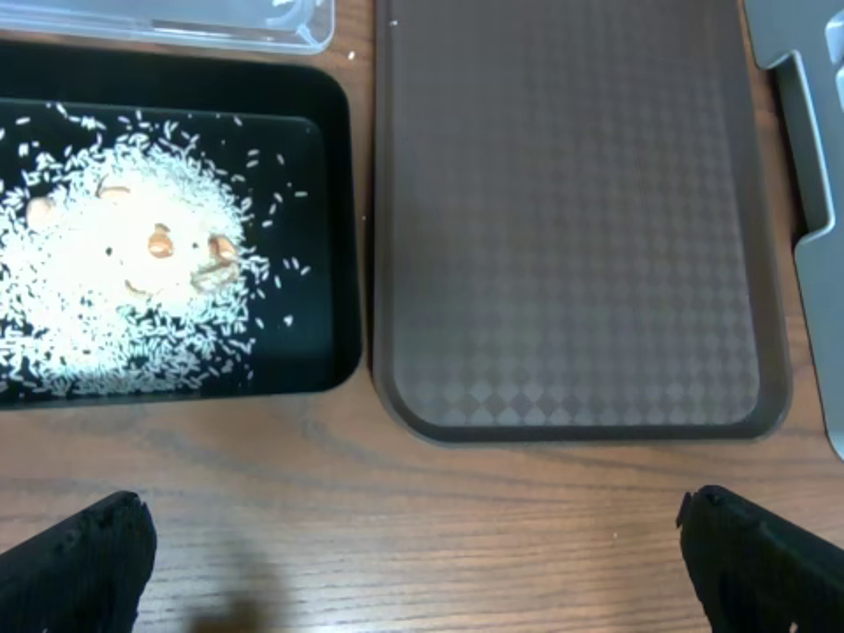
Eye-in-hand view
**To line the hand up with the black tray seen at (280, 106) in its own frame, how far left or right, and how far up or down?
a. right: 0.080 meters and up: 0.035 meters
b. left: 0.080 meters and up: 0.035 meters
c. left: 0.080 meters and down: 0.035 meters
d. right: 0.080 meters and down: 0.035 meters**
b.

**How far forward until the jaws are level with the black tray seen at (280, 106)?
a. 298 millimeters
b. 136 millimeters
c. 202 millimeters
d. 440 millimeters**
a.

